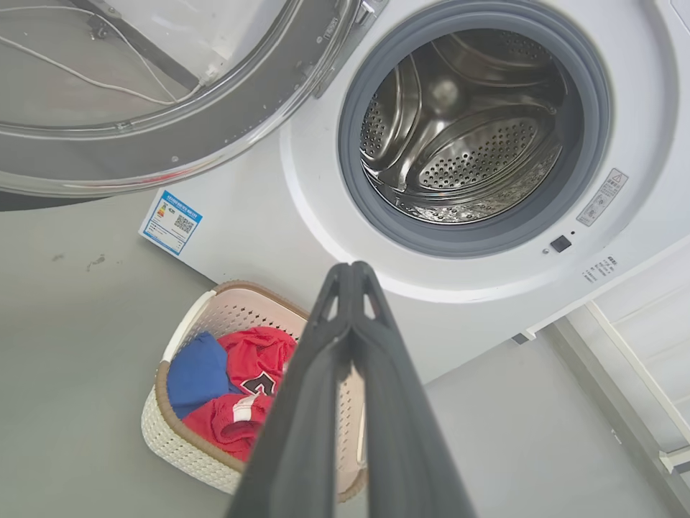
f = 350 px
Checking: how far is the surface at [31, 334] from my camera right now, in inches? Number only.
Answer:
18.4
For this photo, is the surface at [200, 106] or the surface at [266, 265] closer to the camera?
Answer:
surface at [200, 106]
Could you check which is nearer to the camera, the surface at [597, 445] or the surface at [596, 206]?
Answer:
surface at [596, 206]
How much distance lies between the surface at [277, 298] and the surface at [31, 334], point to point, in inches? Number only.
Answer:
12.5
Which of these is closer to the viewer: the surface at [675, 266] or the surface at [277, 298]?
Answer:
surface at [277, 298]
